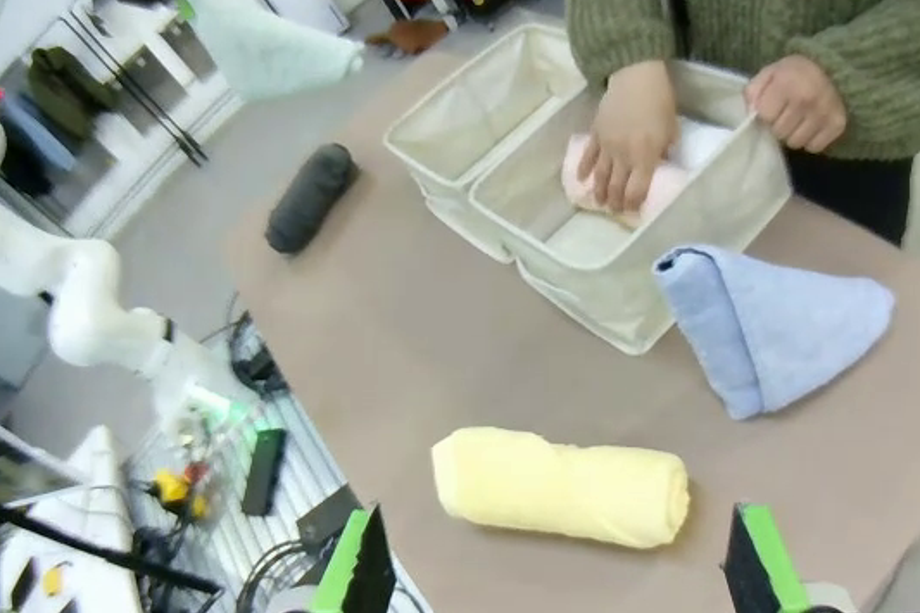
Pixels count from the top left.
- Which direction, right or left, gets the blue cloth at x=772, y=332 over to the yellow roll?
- left
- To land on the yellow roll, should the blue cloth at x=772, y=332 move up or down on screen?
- down
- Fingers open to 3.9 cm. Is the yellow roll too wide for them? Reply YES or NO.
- YES
